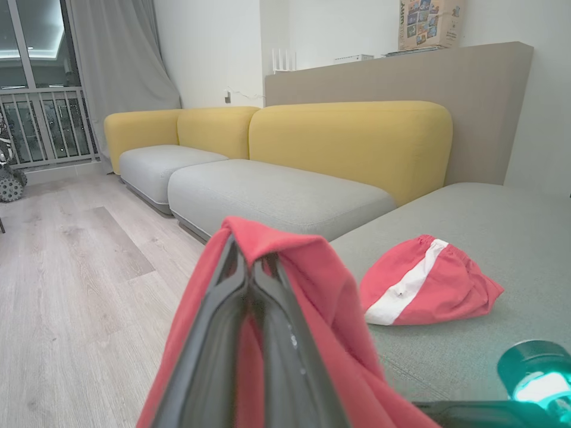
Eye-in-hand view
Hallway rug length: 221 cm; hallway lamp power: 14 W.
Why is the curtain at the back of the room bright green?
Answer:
The curtain isn't green; it's grey.
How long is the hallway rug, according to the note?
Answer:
221 cm
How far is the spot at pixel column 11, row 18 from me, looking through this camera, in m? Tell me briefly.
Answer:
Around 2.46 meters.
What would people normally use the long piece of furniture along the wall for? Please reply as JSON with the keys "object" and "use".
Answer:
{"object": "sofa", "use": "sitting or lounging on"}
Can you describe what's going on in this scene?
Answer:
A gripper is holding up a piece of reddish-pink fabric in a bright room with a pale wood floor. Beside it, another reddish-pink cloth item lies on a grey seat, and a sectional sofa runs back toward a curtain and a glass door or window.
